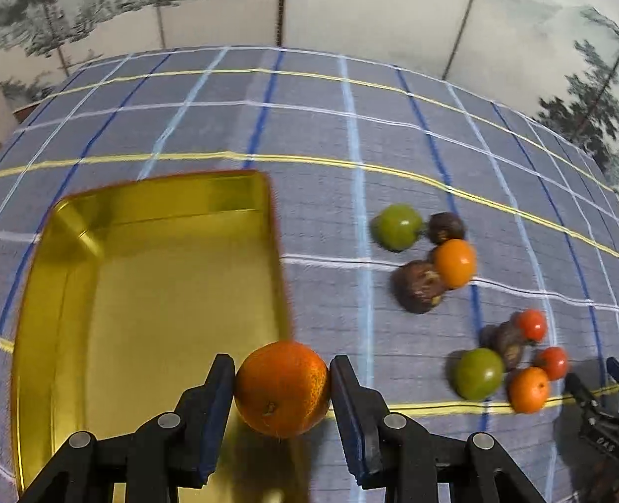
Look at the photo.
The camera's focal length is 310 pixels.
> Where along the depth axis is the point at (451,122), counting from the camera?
It's about 0.391 metres away.
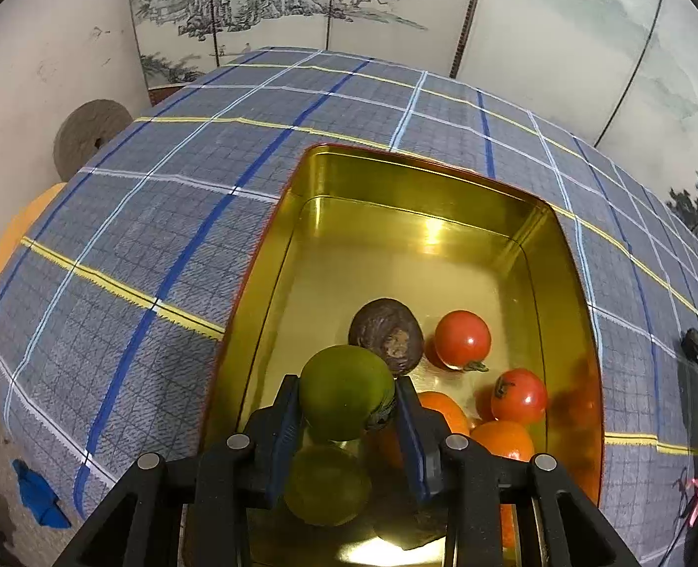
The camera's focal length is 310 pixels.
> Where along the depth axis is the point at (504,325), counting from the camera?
It's about 0.178 metres away.
